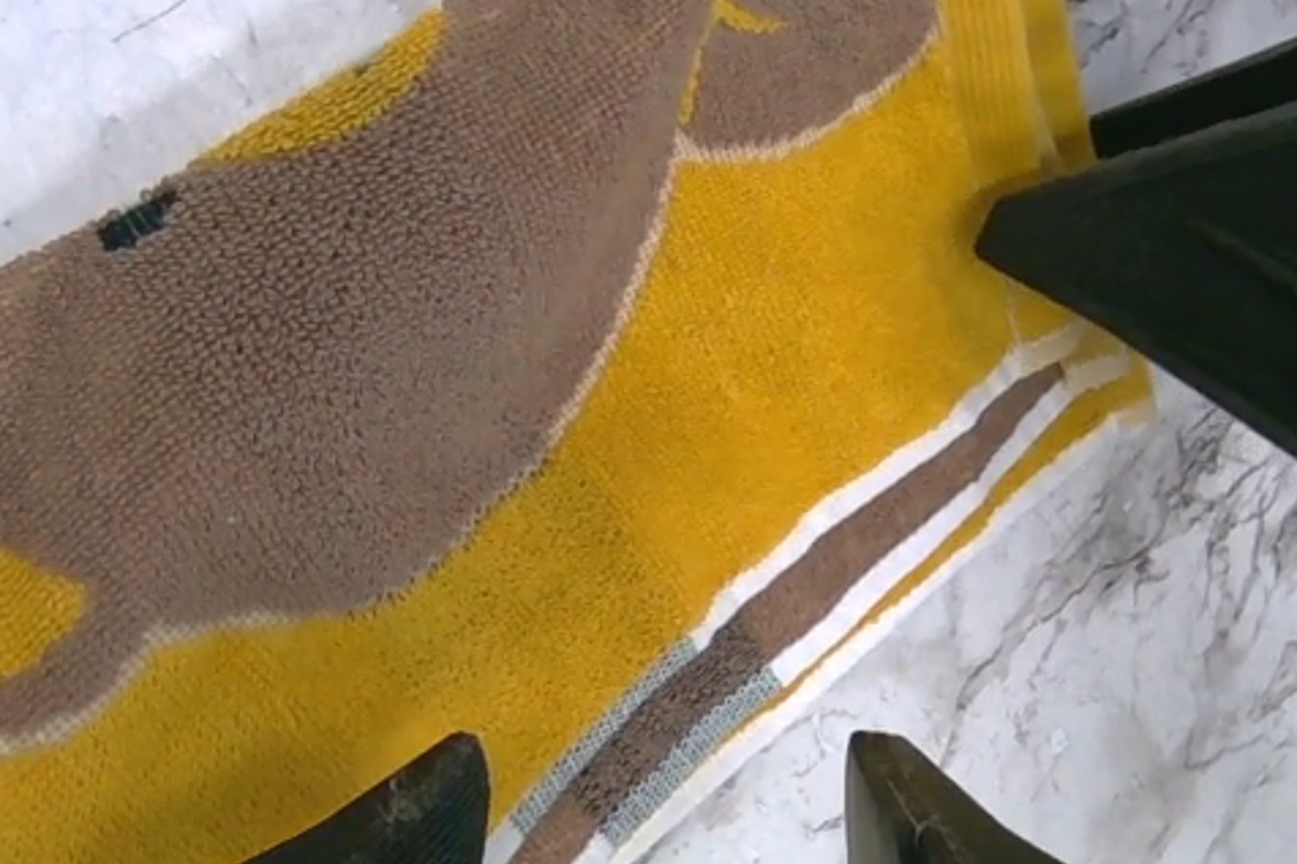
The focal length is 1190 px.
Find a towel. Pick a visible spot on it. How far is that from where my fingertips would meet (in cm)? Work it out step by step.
Where the fingertips would meet: pixel (663, 759), depth ≈ 14.9 cm
Towel: pixel (475, 426), depth ≈ 18.5 cm
Ahead = object depth - fingertip depth = 18.5 - 14.9 = 3.6 cm
Right of the fingertips ≈ -3.1 cm
Down from the fingertips ≈ -4.7 cm
Straight-line distance = sqrt(ahead^2 + right^2 + down^2) = sqrt(3.6^2 + (-3.1)^2 + (-4.7)^2) = 6.7 cm
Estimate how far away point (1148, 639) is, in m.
0.32
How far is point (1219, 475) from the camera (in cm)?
32.6
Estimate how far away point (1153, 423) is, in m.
0.31
